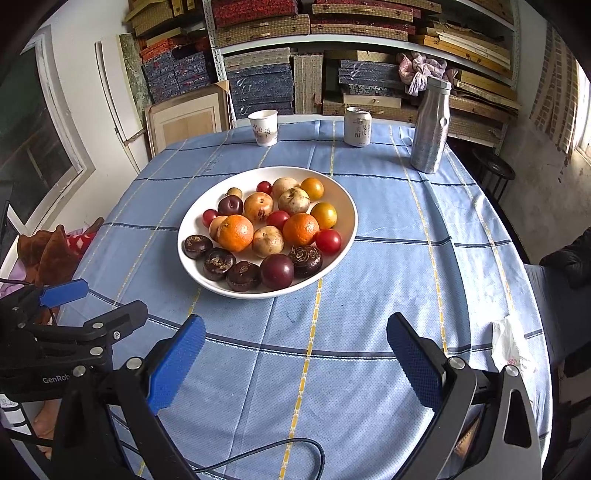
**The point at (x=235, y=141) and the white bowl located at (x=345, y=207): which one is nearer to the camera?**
That would be the white bowl located at (x=345, y=207).

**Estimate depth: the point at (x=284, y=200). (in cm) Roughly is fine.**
32 centimetres, roughly.

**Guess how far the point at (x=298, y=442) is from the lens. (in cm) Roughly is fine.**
Somewhere near 16 centimetres.

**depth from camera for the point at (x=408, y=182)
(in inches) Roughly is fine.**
It's about 15 inches away.

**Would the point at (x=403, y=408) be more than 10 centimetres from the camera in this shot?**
Yes

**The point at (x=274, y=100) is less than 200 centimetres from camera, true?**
Yes

